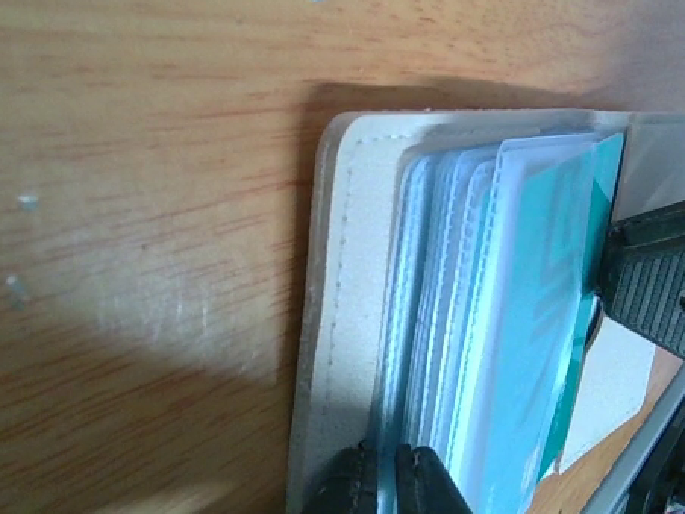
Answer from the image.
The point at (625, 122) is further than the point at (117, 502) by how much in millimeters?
70

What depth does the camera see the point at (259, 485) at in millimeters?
84

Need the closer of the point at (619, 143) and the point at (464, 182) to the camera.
point at (464, 182)

